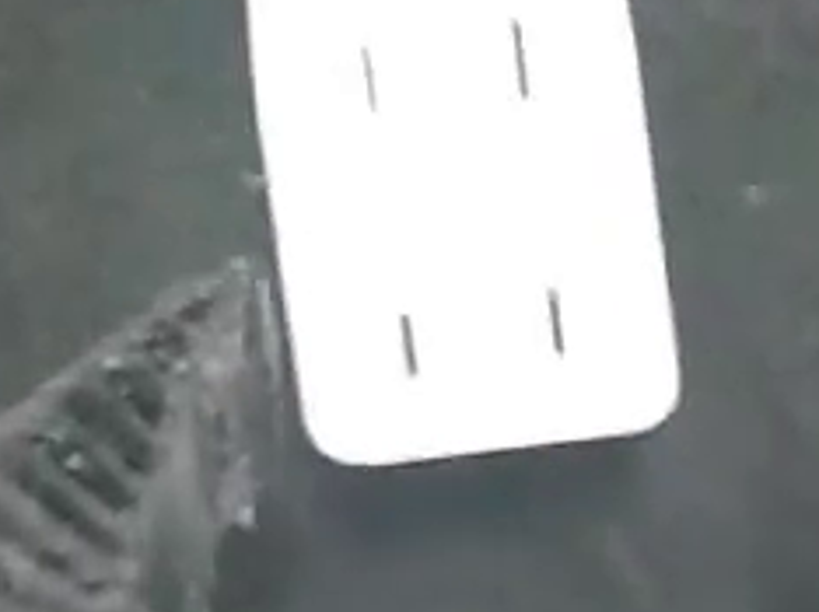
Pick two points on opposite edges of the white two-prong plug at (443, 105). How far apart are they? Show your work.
Physical size ≈ 3.1 cm
Endpoints: (259, 130), (637, 79)
Size in pixels = √((637 − 259)² + (130 − 79)²) = 381 px
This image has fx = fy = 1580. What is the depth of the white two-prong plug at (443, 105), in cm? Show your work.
Depth = focal length × physical size / size in pixels = 1580 × 3.1 / 381 = 12.9 cm
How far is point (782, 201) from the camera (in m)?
0.15
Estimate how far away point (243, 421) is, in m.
0.13
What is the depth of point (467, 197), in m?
0.13
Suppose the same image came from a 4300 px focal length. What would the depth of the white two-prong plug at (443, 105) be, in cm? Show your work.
Depth = focal length × physical size / size in pixels = 4300 × 3.1 / 381 = 35.0 cm
